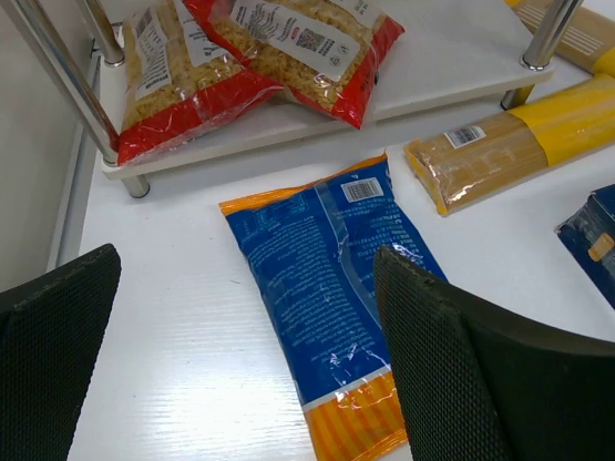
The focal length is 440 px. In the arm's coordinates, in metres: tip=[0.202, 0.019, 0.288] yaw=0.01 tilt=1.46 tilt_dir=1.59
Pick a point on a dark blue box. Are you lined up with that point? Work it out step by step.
Dark blue box: pixel (586, 234)
Spot straight below the gripper: (288, 393)
Error right in the image ~ 0.280 m
Error up in the image ~ 0.124 m
Image right, in the arm's axes = (cos(yaw), sin(yaw)) = (cos(0.01), sin(0.01)) = (1.000, 0.010)
Image up, in the arm's axes = (-sin(yaw), cos(yaw)) = (-0.010, 1.000)
Move = error right * image right + error up * image up = 0.280 * (1.000, 0.010) + 0.124 * (-0.010, 1.000) = (0.279, 0.127) m
Target = tip + move = (0.202, 0.019) + (0.279, 0.127) = (0.481, 0.146) m
Distance to move = sqrt(0.279**2 + 0.127**2) = 0.307 m
Lined up (within 0.02 m)? 0.307 >= 0.02, so no
